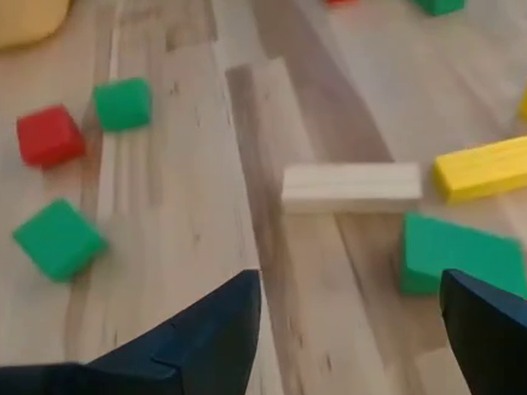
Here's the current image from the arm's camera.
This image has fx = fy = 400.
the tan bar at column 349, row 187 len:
2.9 in
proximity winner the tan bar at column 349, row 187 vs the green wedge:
the green wedge
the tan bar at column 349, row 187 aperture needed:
1.0 in
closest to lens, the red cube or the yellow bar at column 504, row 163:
the yellow bar
